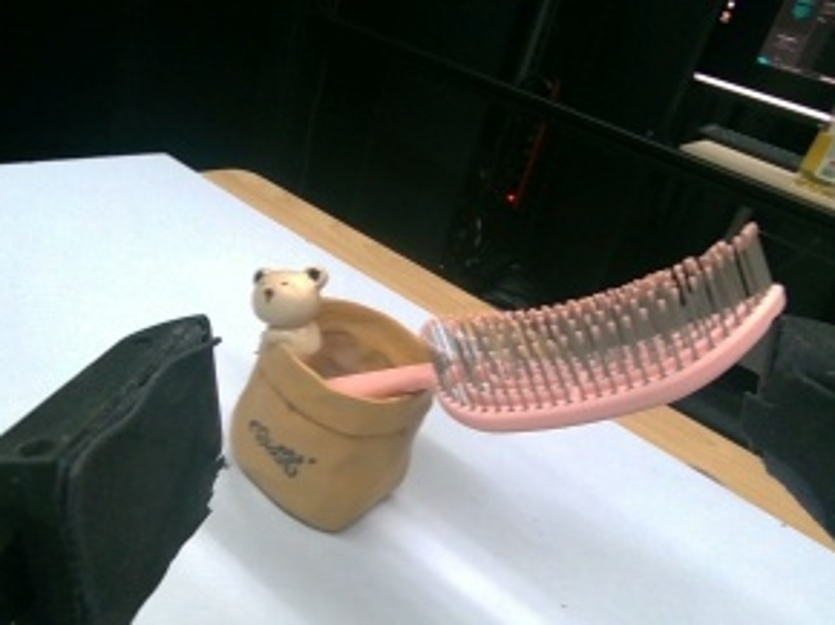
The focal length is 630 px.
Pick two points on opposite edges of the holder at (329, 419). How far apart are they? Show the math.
True size ≈ 10.0 cm
Edges: (310, 526), (350, 305)
Size in pixels = √((350 - 310)² + (526 - 305)²) = 225 px
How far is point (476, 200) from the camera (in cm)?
181.4
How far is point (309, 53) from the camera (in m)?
1.364
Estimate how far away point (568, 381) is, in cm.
19.6
